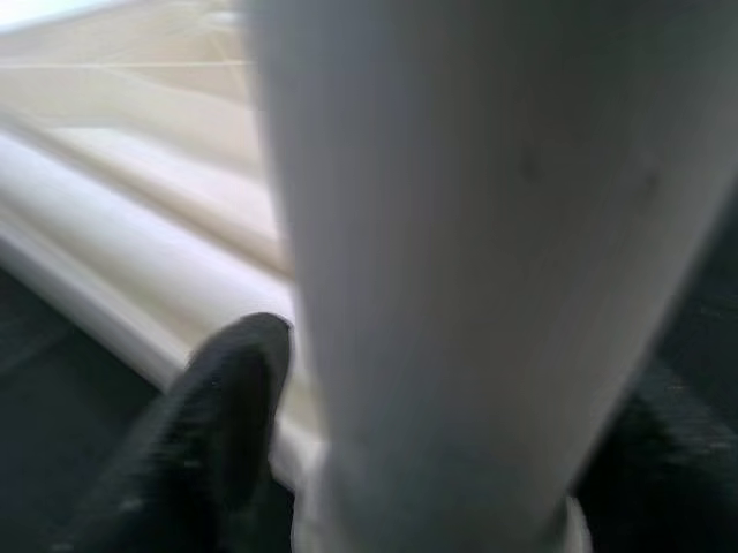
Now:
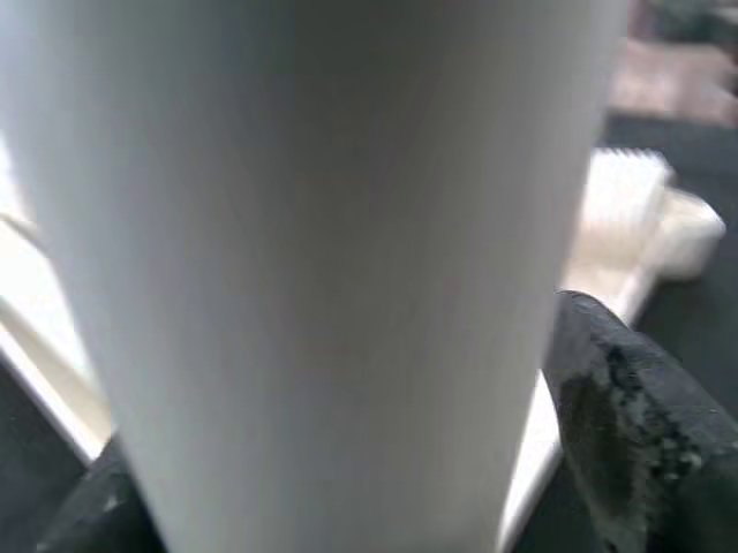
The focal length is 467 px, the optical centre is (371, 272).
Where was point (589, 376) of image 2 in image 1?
on the gripper
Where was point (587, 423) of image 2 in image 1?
on the gripper
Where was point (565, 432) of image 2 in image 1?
on the gripper
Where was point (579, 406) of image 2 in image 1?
on the gripper
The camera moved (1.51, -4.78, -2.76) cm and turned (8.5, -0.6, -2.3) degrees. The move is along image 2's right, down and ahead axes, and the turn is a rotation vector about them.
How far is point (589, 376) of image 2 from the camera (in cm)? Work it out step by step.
Match in image 1: it moves with the camera, so can't triangulate
Depth ≈ 7.1 cm
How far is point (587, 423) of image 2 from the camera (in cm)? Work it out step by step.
Match in image 1: it moves with the camera, so can't triangulate
Depth ≈ 7.1 cm
